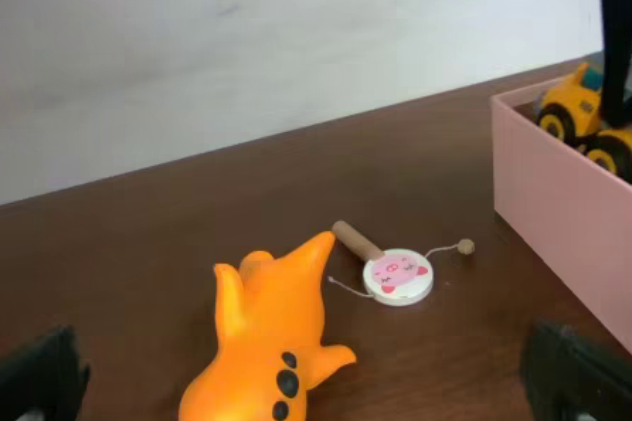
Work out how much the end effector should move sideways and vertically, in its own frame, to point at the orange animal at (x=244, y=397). 1.1 in left, then 4.3 in down.
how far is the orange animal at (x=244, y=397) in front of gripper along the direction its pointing 3.0 in.
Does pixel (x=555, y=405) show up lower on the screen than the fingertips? Yes.
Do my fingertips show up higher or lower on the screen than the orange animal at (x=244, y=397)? Higher.
